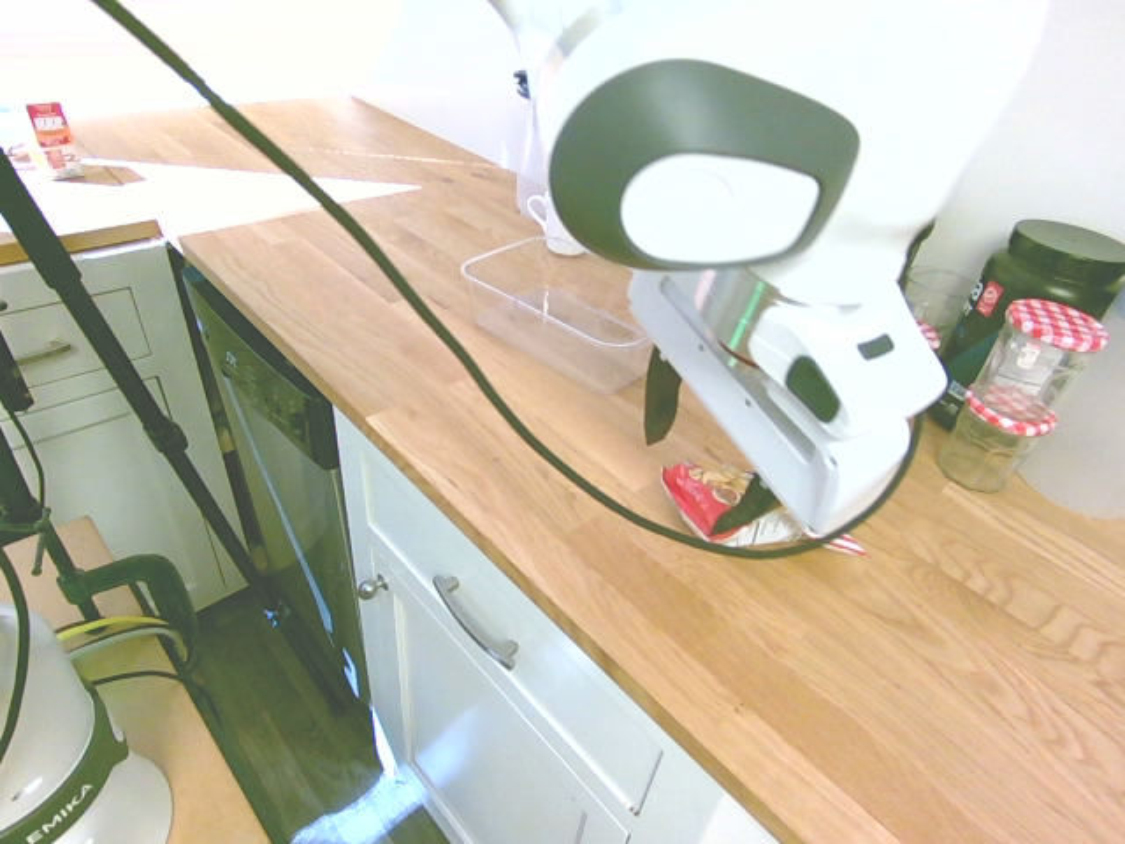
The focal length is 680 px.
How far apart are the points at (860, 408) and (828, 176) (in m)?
0.113
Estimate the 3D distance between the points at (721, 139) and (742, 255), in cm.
4.9
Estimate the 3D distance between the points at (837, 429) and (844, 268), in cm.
7.3
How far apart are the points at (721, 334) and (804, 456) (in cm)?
7.9
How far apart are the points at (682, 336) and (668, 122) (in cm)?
20.7
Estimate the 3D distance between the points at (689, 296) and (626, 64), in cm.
19.0
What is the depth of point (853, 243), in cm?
28.3
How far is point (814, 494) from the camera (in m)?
0.362
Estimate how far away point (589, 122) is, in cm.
23.5
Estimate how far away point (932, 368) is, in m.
0.326
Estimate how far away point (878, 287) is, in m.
0.304
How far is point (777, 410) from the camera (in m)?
0.371
